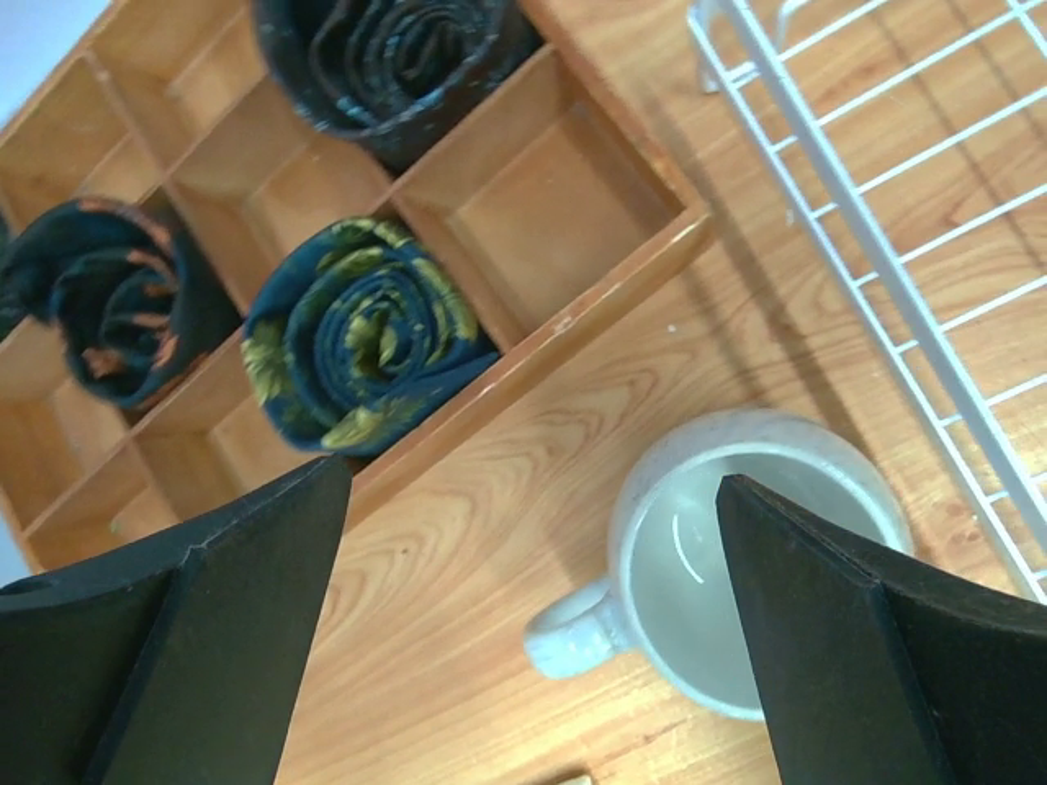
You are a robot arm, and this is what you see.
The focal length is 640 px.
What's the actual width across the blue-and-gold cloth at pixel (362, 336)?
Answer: around 8.7 centimeters
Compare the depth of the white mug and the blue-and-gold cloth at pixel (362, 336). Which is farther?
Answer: the blue-and-gold cloth
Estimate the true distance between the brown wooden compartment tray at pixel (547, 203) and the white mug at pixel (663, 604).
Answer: around 17.4 centimeters
